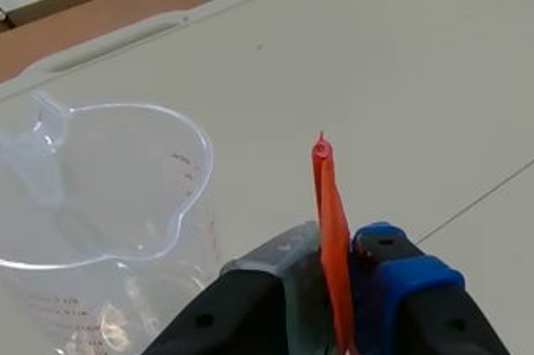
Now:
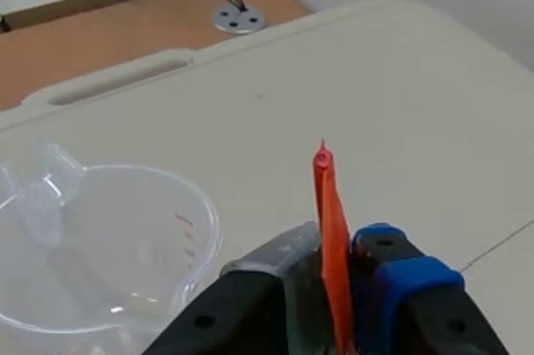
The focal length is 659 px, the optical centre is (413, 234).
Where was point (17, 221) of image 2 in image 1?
[6, 169]
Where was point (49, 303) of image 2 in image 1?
[50, 257]
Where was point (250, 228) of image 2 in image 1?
[257, 175]
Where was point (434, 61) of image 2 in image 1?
out of view
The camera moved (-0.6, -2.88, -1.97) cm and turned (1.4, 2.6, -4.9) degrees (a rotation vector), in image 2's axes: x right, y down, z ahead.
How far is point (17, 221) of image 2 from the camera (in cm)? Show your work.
In image 1: (6, 169)
Lens distortion: too large to triangulate
Depth ≈ 27.3 cm
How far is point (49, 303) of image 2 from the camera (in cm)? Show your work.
In image 1: (50, 257)
Lens distortion: too large to triangulate
Depth ≈ 29.5 cm
